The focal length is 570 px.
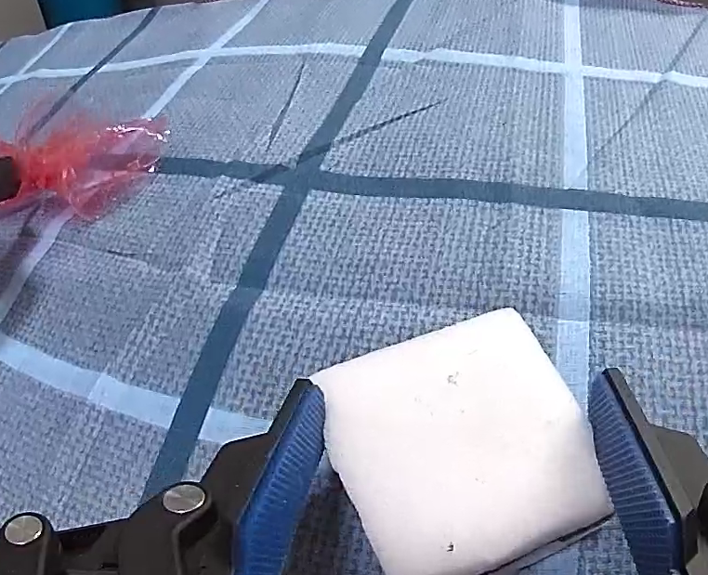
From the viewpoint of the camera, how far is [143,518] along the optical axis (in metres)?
0.077

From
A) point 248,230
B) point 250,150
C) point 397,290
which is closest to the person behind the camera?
point 397,290

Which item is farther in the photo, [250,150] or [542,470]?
[250,150]

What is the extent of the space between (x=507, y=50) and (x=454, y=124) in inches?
2.90

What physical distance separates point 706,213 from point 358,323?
0.128 m

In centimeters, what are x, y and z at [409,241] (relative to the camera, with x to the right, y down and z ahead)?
(1.8, -1.6, 19.2)

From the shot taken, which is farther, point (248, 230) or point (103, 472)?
point (248, 230)

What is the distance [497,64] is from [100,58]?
0.927 feet

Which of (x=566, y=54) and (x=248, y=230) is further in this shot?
(x=566, y=54)

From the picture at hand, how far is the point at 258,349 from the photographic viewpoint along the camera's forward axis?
17.3cm

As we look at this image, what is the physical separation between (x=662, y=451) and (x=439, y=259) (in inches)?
4.35

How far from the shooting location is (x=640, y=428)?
0.290ft

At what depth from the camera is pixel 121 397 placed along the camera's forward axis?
0.551 ft

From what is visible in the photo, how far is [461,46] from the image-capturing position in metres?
0.275

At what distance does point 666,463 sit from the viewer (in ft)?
0.261

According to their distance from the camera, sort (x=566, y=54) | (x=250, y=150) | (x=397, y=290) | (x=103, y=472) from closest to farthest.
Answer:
1. (x=103, y=472)
2. (x=397, y=290)
3. (x=250, y=150)
4. (x=566, y=54)

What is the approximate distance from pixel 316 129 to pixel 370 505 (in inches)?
6.93

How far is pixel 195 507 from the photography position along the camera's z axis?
0.260 ft

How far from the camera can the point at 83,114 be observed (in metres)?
0.308

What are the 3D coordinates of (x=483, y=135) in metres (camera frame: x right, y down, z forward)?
(0.052, -0.062, 0.224)

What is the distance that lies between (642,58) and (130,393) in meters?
0.276

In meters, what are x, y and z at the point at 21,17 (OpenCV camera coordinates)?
(-0.952, -0.700, 1.262)

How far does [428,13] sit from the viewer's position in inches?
11.96
